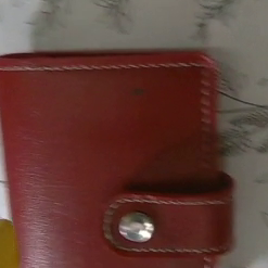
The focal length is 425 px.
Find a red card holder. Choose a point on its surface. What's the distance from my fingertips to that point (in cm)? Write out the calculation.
Where the fingertips would meet: at (160, 239), depth ≈ 9.3 cm
Red card holder: at (107, 175), depth ≈ 13.3 cm
Ahead = object depth - fingertip depth = 13.3 - 9.3 = 4.0 cm
Right of the fingertips ≈ -1.6 cm
Down from the fingertips ≈ -0.5 cm
Straight-line distance = √(ahead² + right² + down²) = √(4.0² + (-1.6)² + (-0.5)²) = 4.3 cm
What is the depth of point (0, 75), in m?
0.14
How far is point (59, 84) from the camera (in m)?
0.13
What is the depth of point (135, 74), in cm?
12.7
